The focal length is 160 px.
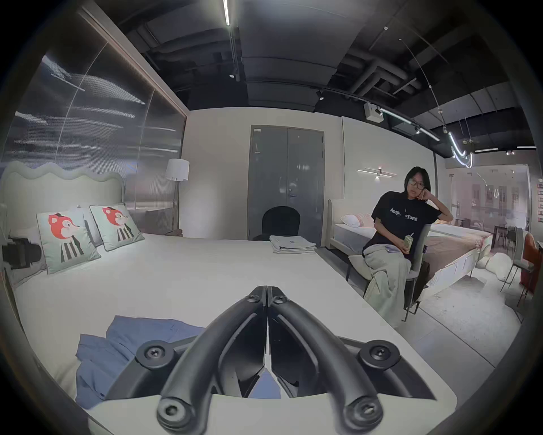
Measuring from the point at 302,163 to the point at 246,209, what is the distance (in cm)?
137.4

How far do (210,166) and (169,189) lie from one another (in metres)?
0.883

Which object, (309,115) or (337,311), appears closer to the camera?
(337,311)

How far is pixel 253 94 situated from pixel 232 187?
5.951 ft

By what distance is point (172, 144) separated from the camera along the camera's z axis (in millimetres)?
2371

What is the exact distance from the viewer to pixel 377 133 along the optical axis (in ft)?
9.545

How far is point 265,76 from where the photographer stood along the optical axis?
185.6 cm

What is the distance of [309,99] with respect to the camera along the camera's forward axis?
2.407 meters

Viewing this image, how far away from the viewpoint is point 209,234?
2913 mm

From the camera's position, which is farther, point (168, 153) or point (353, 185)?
point (353, 185)

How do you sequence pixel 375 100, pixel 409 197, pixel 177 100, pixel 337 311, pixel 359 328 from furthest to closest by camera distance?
pixel 375 100 → pixel 177 100 → pixel 409 197 → pixel 337 311 → pixel 359 328

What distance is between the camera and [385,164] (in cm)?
297.9

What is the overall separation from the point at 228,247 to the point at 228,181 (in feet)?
6.544

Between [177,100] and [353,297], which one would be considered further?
[177,100]

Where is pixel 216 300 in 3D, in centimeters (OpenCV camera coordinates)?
(-19.2, 28.5, 49.4)

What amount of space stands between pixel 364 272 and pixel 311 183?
7.541ft

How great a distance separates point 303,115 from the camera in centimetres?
281.2

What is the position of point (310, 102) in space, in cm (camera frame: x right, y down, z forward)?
(75.2, -222.1, 251.1)

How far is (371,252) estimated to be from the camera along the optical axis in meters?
0.925

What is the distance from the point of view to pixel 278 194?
2.961 m

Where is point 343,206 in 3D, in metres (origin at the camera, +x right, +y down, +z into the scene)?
(1.354, -0.218, 2.816)

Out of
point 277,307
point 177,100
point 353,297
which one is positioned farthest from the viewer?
point 177,100

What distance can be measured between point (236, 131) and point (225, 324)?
3.278 m
